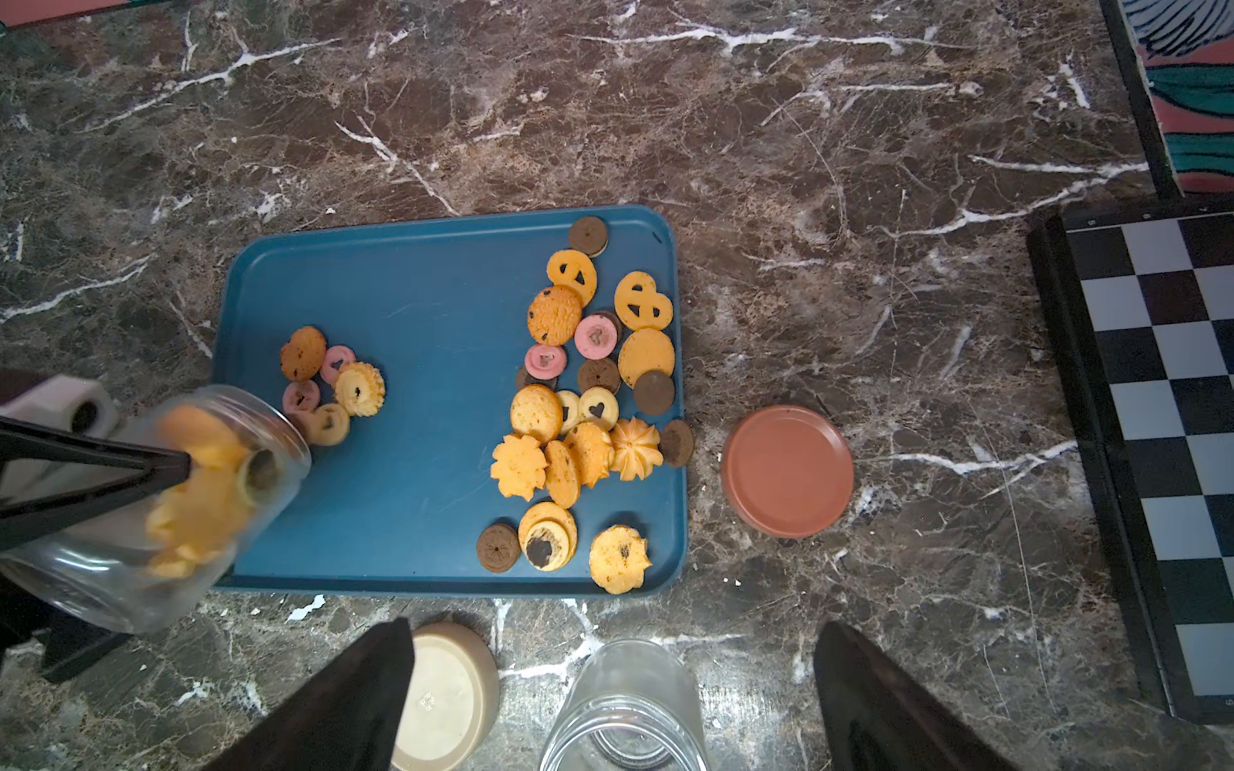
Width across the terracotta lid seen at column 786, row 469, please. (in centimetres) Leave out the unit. 8.3
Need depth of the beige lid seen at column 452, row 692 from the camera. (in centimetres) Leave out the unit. 28.5
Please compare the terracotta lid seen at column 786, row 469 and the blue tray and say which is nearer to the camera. terracotta lid
